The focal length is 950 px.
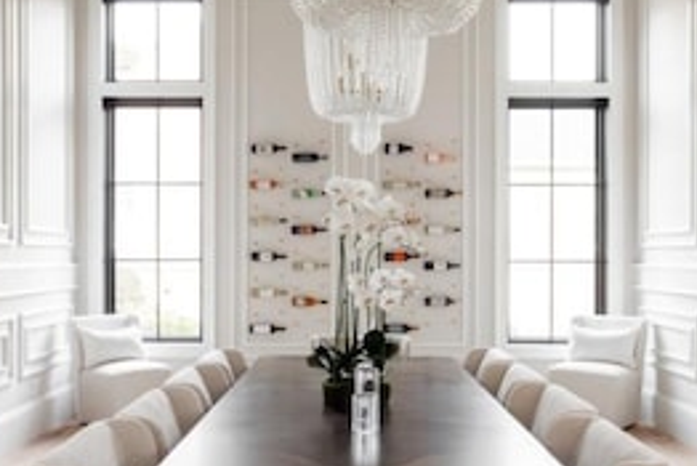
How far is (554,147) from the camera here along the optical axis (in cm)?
682

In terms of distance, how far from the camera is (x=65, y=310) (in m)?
6.39

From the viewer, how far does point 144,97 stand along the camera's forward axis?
22.2 feet

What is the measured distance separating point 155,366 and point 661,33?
3922mm

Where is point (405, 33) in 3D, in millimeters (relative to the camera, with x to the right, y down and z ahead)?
(165, -575, 2723)

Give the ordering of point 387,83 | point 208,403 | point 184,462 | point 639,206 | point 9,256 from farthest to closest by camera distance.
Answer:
point 639,206
point 9,256
point 387,83
point 208,403
point 184,462

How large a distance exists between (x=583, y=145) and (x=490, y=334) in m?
1.52

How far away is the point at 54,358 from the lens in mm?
6120

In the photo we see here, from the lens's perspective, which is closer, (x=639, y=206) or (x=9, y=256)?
(x=9, y=256)

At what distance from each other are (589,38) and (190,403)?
16.4 ft

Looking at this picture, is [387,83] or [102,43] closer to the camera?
[387,83]

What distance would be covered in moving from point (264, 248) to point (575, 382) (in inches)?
90.7

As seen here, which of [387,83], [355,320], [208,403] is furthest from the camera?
[387,83]

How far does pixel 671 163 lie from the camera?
6.00 meters

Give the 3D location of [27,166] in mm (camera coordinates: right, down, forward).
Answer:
(-1924, -400, 5670)

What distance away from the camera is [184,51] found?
680 cm

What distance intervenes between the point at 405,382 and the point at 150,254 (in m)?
4.00

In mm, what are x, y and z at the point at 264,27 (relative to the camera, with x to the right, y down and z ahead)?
(-595, -1455, 6700)

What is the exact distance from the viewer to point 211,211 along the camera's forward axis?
6.70 metres

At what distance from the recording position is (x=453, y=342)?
671 centimetres

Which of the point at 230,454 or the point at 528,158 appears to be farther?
the point at 528,158

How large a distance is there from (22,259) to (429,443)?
13.2ft

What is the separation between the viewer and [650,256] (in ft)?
20.9
